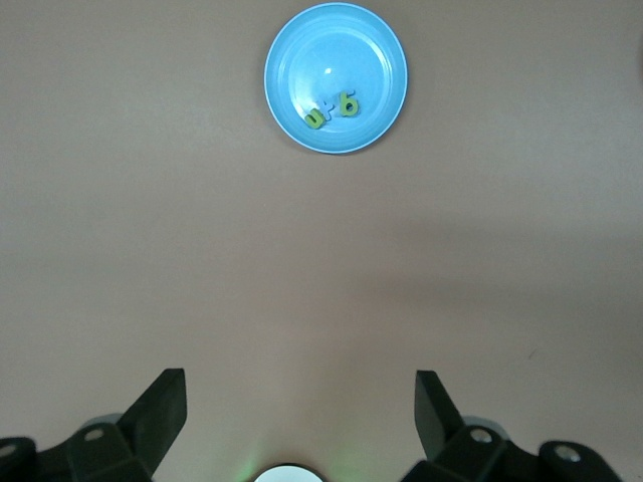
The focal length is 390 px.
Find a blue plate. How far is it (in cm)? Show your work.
Position in the image: (336, 57)
Endpoints: (264, 78), (407, 78)
Apparent size = 407 - 264 = 143 px
Physical size: about 19.9 cm
Depth = focal length * physical size / apparent size = 390 * 19.9 / 143 = 54.3 cm
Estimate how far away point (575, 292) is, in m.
0.617
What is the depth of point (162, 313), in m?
0.643
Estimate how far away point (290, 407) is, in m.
0.671
